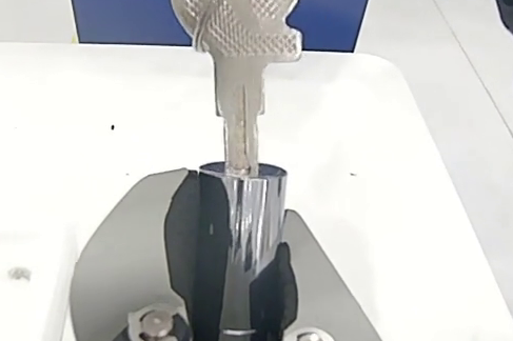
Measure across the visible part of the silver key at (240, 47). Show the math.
Physical size ≈ 2.2 cm
Endpoints: (197, 49), (301, 45)
Size in pixels = √((301 - 197)² + (49 - 45)²) = 104 px
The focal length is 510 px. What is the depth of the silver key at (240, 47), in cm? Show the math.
Distance from the camera = focal length · physical size / size in pixels = 510 · 2.2 / 104 = 10.8 cm
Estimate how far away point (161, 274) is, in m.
0.096
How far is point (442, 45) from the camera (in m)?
1.848
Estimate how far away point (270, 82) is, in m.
0.621
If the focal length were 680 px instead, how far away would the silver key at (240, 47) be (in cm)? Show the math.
Distance from the camera = focal length · physical size / size in pixels = 680 · 2.2 / 104 = 14.4 cm
